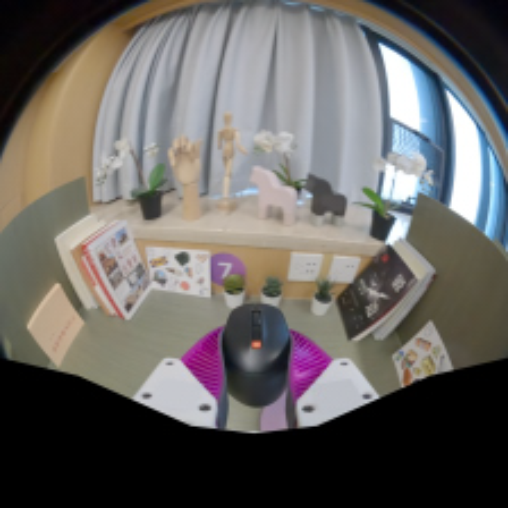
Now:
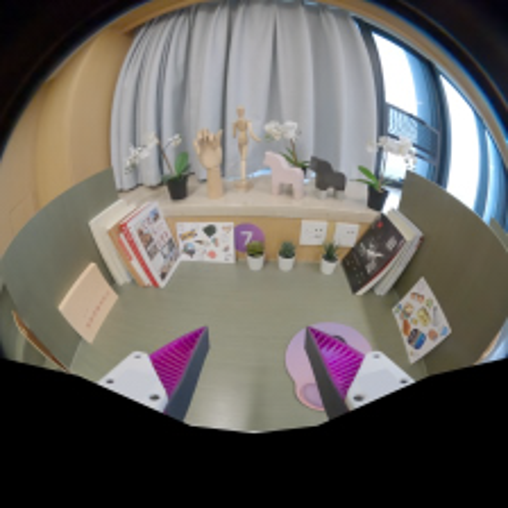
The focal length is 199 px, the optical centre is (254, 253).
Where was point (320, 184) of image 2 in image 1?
[316, 208]
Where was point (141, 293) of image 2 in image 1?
[107, 323]
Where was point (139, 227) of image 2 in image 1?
[101, 251]
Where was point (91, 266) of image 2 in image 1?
[57, 287]
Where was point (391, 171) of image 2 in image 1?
[396, 193]
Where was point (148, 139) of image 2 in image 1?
[120, 147]
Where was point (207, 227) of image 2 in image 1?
[180, 255]
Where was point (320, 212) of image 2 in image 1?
[315, 242]
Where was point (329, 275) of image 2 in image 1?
[322, 316]
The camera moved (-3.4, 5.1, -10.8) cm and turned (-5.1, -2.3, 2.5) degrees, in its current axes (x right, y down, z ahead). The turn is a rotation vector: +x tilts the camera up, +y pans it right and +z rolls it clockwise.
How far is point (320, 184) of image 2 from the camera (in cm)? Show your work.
Match in image 1: (316, 208)
Lens distortion: too large to triangulate
Depth ≈ 63.9 cm
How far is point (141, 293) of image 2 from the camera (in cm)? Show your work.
Match in image 1: (107, 323)
Lens distortion: too large to triangulate
Depth ≈ 58.3 cm
